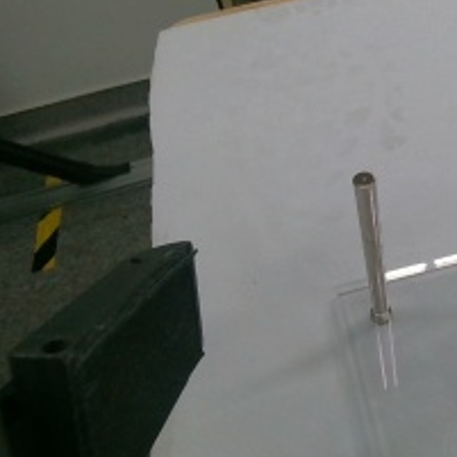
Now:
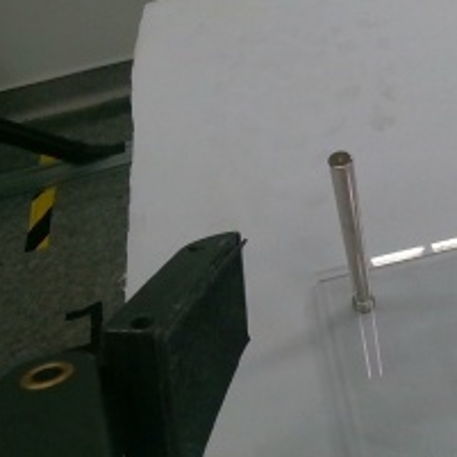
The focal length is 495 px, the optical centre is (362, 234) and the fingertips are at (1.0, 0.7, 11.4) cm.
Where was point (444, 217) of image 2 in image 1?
[454, 231]
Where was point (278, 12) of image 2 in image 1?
[288, 38]
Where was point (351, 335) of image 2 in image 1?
[370, 346]
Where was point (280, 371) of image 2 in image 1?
[302, 382]
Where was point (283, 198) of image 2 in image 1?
[300, 216]
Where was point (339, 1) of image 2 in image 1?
[347, 26]
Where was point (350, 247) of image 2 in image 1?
[370, 261]
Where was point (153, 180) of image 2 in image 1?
[174, 200]
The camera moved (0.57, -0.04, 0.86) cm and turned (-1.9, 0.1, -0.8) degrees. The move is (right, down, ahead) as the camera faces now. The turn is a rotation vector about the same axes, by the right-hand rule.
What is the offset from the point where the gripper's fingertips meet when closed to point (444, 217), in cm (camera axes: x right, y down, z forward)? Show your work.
Match in image 1: (454, 231)
Lens distortion: small
With the camera's turn undone = (454, 231) rotated by (1.9, -0.1, 0.8) degrees = (453, 216)
Parallax in x = 453 - 444 = 9 px, too small to triangulate
Depth ≈ 20.1 cm
Right of the camera = (x - centre x) · depth / focal length = (444 - 362) · 20.1 / 495 = 3.3 cm
Down from the camera = (y - centre y) · depth / focal length = (217 - 234) · 20.1 / 495 = -0.7 cm
From the fingertips = (right, down, depth) - fingertips = (3.3, -0.7, 20.1) - (1.0, 0.7, 11.4) = (2.3, -1.4, 8.7) cm
Between the fingers? no
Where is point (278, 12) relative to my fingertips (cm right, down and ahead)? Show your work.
Match in image 1: (288, 38)
Lens distortion: small
With the camera's turn undone = (288, 38) rotated by (1.9, -0.1, 0.8) degrees = (289, 18)
Parallax in x = 289 - 278 = 11 px
Pixels from centre = 289 - 362 = -73 px
Depth = (focal length · move right - pixels from centre · move ahead) / parallax = (495 · 0.57 - (-73) · 0.86) / 11 = (282.15 - (-62.78)) / 11 = 344.93 / 11 = 31.4 cm
Right of the camera = (x - centre x) · depth / focal length = (278 - 362) · 31.4 / 495 = -5.3 cm
Down from the camera = (y - centre y) · depth / focal length = (12 - 234) · 31.4 / 495 = -14.1 cm
From the fingertips = (right, down, depth) - fingertips = (-5.3, -14.1, 31.4) - (1.0, 0.7, 11.4) = (-6.3, -14.8, 20.0) cm
Between the fingers? no
